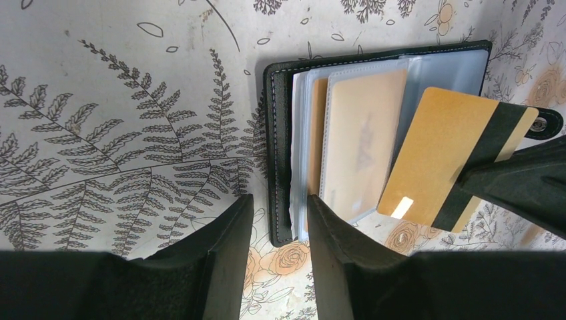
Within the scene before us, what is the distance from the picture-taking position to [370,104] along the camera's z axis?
0.14 meters

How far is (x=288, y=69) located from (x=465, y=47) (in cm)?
12.2

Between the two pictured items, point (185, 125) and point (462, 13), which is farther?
point (462, 13)

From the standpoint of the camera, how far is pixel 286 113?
0.13 m

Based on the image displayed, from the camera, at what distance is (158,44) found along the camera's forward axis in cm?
10.5

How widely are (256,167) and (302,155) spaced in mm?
24

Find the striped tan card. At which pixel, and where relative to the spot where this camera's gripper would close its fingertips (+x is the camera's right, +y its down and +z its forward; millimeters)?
[440, 153], offset (89, -24, 10)

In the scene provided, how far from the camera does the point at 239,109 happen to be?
0.13 meters

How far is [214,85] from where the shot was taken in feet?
0.39

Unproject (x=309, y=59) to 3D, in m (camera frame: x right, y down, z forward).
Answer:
(0.012, -0.049, 0.134)

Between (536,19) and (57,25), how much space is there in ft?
0.90

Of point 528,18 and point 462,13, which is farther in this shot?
point 528,18

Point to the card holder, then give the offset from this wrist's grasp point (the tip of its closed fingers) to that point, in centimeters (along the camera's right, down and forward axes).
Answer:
(279, 147), offset (0.0, -2.6, -1.1)

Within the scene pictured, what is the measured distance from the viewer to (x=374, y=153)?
16.1cm

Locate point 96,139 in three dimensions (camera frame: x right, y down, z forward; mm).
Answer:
(-72, -9, 108)

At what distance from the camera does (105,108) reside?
0.11m

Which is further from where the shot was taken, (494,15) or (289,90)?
(494,15)

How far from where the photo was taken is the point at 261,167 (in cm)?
14.6

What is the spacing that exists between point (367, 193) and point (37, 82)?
0.16 m
